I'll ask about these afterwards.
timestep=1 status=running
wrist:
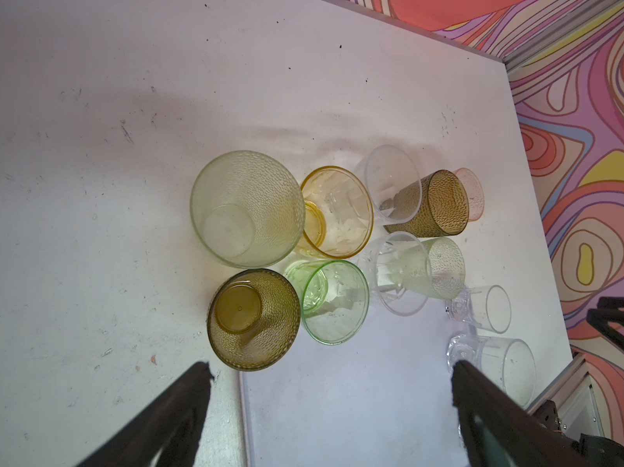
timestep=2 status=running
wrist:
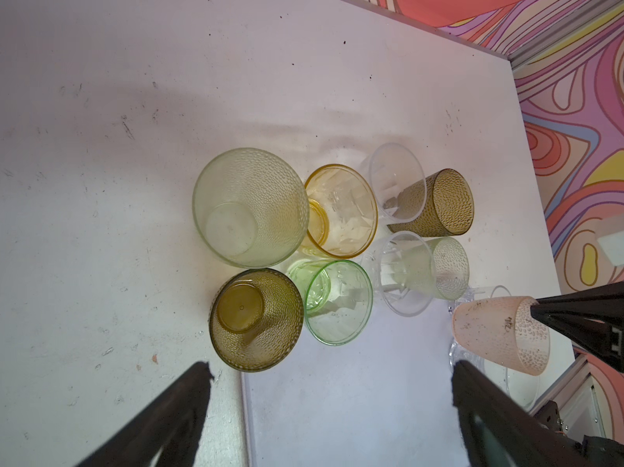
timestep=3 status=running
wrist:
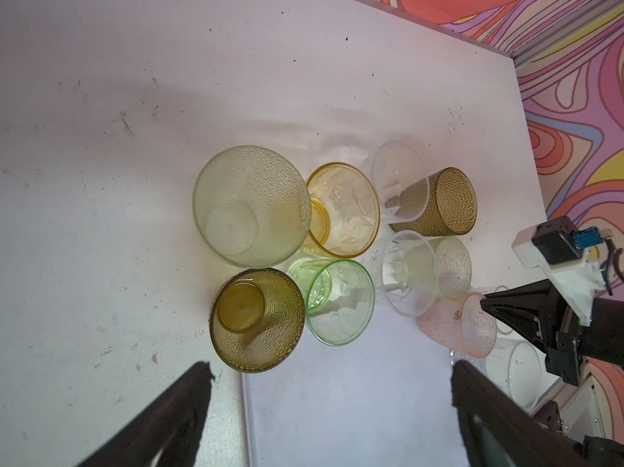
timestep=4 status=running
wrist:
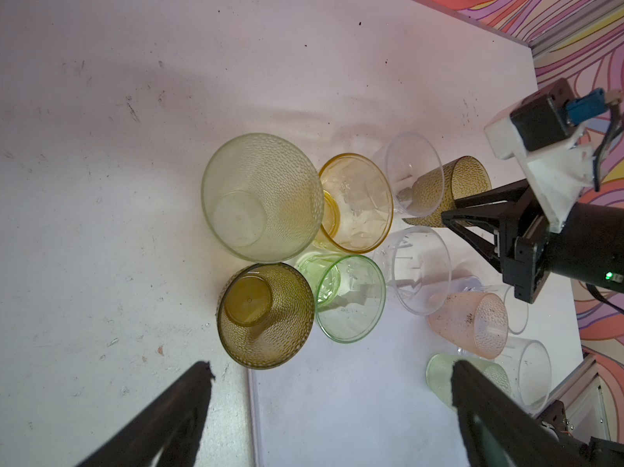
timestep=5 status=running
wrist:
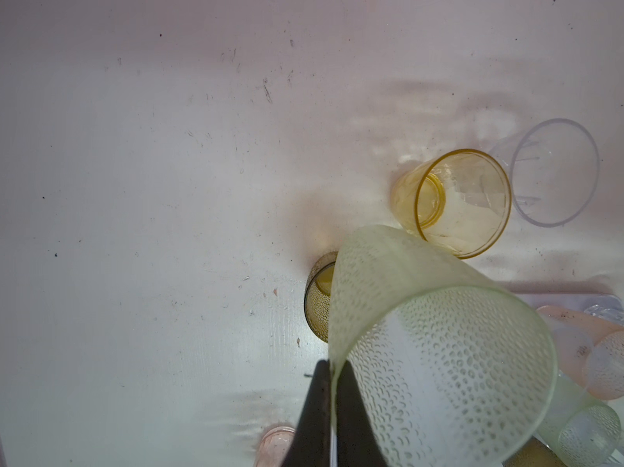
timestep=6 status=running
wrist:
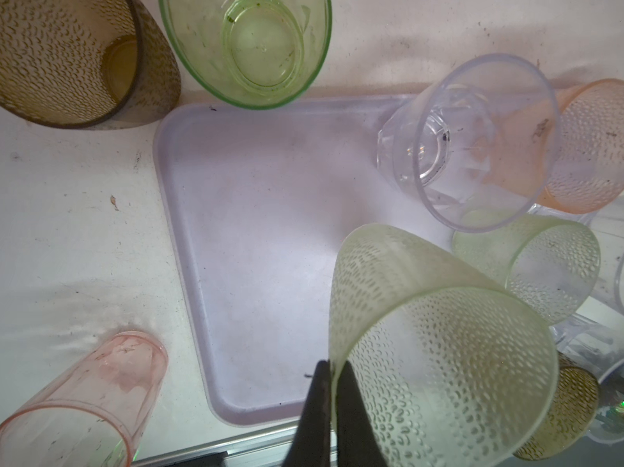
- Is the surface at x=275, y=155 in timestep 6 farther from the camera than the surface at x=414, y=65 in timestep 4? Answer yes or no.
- no
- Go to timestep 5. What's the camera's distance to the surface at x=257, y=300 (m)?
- 0.297 metres
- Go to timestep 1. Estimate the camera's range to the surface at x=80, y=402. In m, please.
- 0.221 metres
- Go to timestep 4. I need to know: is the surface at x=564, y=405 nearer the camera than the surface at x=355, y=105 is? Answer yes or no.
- no
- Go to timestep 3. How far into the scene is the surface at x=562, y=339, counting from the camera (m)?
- 0.243 metres
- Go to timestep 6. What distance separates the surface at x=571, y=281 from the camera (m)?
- 0.179 metres
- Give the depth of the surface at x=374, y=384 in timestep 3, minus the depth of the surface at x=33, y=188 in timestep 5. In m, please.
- 0.062 metres
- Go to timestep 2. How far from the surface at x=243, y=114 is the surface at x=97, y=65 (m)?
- 0.129 metres
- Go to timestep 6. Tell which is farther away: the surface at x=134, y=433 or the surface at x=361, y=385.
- the surface at x=134, y=433
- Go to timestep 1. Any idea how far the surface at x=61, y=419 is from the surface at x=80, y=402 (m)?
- 0.013 metres
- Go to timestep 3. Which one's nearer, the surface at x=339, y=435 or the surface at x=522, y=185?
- the surface at x=339, y=435
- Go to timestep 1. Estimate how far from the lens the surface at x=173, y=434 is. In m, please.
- 0.079 metres
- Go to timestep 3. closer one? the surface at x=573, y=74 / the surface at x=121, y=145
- the surface at x=121, y=145
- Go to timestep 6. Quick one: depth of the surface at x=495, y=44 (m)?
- 0.194 metres
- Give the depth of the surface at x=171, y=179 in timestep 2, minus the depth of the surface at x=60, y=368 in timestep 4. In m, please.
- 0.055 metres
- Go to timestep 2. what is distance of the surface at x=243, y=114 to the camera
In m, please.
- 0.303 metres
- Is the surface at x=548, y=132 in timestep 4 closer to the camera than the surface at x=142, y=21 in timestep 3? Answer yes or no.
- yes
